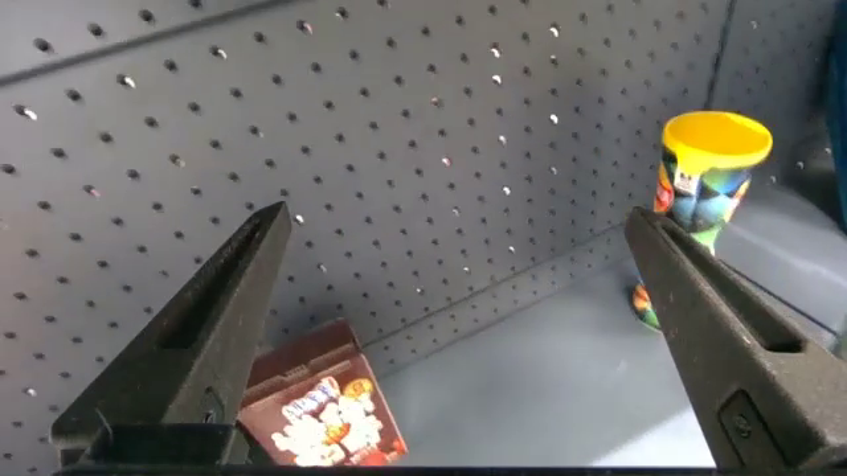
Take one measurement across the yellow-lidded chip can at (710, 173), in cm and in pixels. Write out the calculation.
Physical span ≈ 6.7 cm
Edges: (664, 147), (744, 192)
Span in pixels = √((744 - 664)² + (192 - 147)²) = 92 px
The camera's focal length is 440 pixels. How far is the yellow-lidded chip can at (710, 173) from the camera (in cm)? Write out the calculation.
Distance = focal length × physical span / span in pixels = 440 × 6.7 / 92 = 32.0 cm
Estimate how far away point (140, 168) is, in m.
0.251
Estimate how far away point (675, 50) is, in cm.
37.6
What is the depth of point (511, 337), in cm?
45.8
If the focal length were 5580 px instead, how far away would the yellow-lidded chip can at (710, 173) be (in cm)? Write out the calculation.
Distance = focal length × physical span / span in pixels = 5580 × 6.7 / 92 = 406.4 cm
